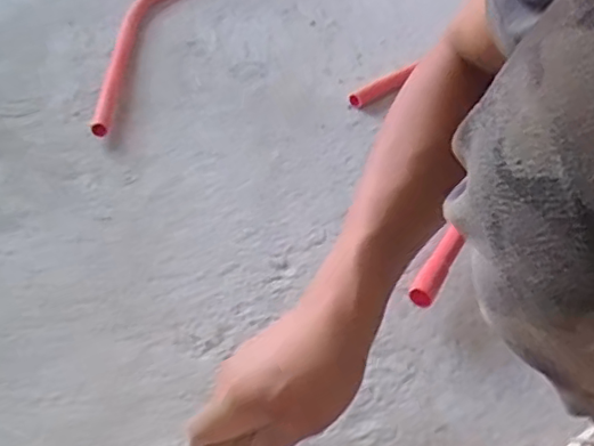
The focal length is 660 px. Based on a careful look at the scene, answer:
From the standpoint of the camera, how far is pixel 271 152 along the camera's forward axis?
0.790 metres

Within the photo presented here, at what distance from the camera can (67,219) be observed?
68.2 cm

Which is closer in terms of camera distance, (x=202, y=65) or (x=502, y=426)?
(x=502, y=426)

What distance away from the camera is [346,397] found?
42.7cm

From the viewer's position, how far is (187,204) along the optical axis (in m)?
0.712

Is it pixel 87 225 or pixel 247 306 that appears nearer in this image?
pixel 247 306

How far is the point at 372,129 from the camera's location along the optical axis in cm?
84.2

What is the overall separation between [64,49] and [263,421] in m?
0.718

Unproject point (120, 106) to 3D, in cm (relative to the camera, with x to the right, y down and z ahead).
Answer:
(-22.0, -14.5, 81.7)

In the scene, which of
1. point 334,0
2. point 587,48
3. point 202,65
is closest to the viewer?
point 587,48

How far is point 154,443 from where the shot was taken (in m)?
0.505

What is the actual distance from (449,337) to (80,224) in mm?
384

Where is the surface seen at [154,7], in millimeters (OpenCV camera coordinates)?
(-226, -342, 1035)

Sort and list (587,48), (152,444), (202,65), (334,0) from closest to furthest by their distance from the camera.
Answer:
1. (587,48)
2. (152,444)
3. (202,65)
4. (334,0)

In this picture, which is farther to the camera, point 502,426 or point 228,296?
point 228,296

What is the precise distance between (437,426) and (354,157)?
1.163ft

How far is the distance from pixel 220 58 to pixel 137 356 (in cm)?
52.4

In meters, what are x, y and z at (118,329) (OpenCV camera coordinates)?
(-0.157, 0.093, 0.582)

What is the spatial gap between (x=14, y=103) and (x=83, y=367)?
424 mm

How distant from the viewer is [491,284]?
18.9cm

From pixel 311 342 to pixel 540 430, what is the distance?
0.238m

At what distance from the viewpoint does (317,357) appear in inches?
16.51

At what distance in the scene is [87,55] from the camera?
942 millimetres
